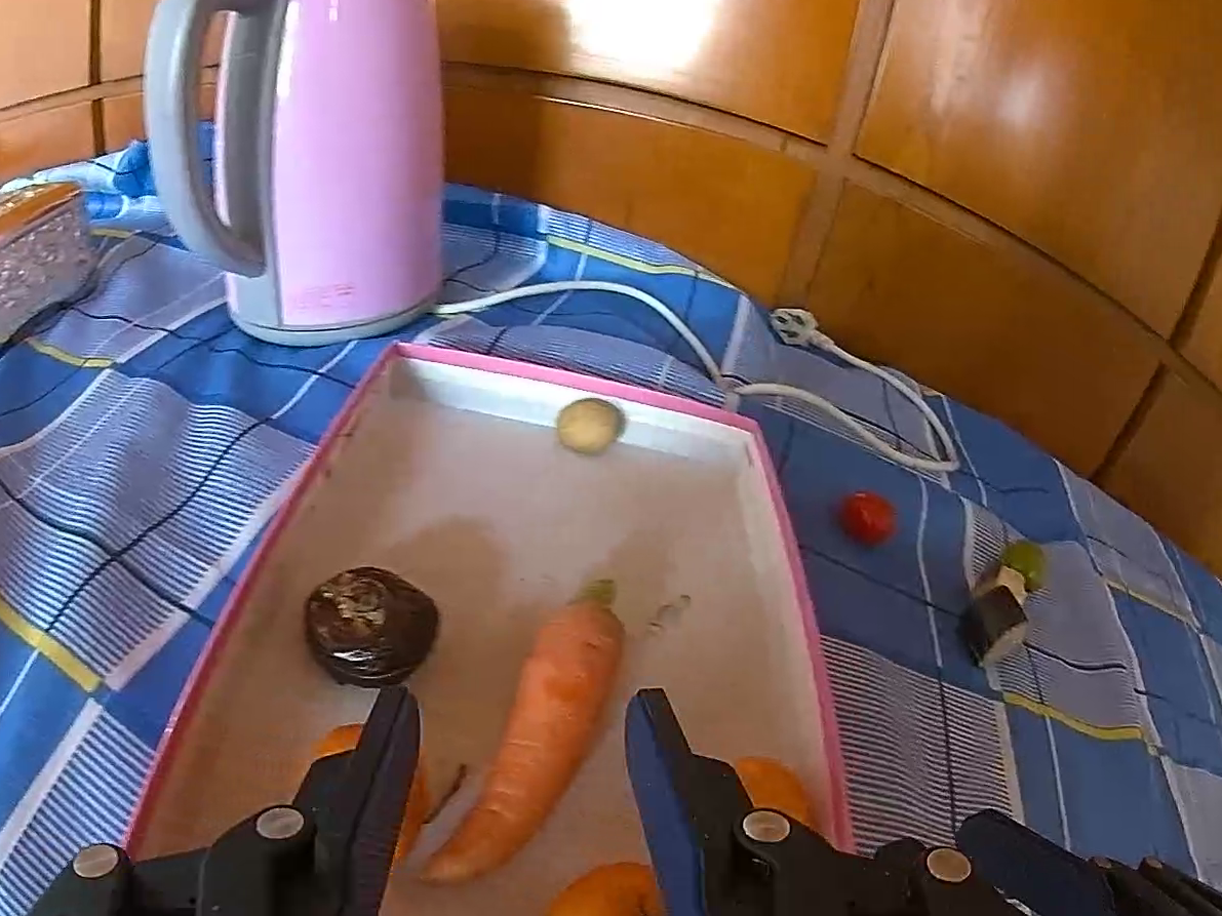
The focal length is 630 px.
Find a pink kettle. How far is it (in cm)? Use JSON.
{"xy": [321, 208], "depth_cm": 29.1}
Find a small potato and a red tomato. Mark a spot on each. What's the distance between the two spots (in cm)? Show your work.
Small potato: pixel (589, 422), depth ≈ 29.1 cm
Red tomato: pixel (863, 514), depth ≈ 29.1 cm
Gap across the image ≈ 15.0 cm
Depth gap = 29.1 − 29.1 = 0.0 cm
Straight-line distance = √(gap across the image² + depth gap²) = √(15.0² + 0.0²) = 15.0 cm
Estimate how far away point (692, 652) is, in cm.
22.6
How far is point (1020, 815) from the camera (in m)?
0.188
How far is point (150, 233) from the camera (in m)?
0.462
